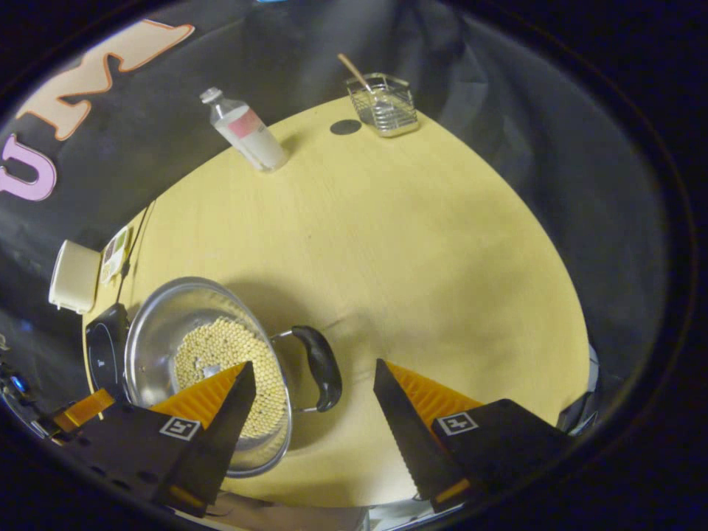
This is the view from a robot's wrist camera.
Question: Check: point x=386, y=198 nearer than 600 mm to camera? Return a boolean.
Answer: true

Question: Estimate the distance between the camera and point x=333, y=386. I need it in mm.
Answer: roughly 157 mm

Question: Out of point x=369, y=213 and point x=130, y=240, which one is the farther away?
Answer: point x=130, y=240

